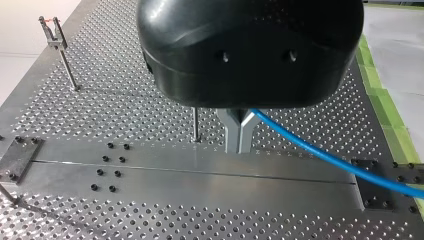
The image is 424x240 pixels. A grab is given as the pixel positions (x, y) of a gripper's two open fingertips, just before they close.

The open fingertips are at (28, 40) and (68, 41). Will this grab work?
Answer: No

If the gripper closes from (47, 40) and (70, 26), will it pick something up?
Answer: Yes

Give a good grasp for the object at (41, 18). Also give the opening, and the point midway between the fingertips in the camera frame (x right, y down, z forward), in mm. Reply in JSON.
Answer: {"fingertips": [[43, 37], [62, 27]], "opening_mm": 44, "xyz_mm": [-306, -178, 578]}

